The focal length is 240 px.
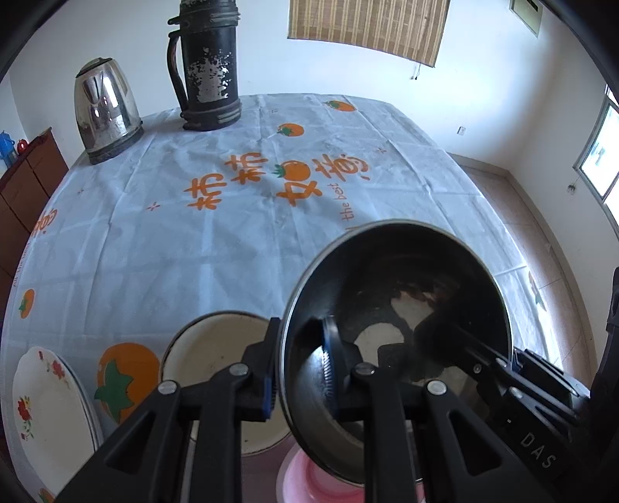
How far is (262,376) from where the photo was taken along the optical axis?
7.6cm

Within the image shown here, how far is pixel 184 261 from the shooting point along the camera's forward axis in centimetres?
23.9

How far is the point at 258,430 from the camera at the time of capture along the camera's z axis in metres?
0.128

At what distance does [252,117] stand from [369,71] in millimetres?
1525

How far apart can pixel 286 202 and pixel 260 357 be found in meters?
0.239

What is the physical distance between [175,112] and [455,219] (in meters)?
0.702

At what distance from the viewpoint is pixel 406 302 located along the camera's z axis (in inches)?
5.39

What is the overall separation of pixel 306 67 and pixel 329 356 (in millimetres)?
1825

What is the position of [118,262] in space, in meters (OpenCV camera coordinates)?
(-0.230, -0.002, 0.229)

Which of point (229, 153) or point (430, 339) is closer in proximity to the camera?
point (430, 339)

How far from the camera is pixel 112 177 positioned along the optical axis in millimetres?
320

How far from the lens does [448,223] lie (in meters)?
0.309

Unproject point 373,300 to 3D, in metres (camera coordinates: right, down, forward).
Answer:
(0.043, 0.022, 0.137)

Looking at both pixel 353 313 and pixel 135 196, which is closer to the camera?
pixel 353 313

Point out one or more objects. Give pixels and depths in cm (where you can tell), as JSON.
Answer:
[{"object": "steel bowl", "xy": [394, 329], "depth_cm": 13.8}, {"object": "pink bowl", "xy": [309, 480]}]

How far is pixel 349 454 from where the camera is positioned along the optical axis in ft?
0.270

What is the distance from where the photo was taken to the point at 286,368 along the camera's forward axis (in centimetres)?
8.5
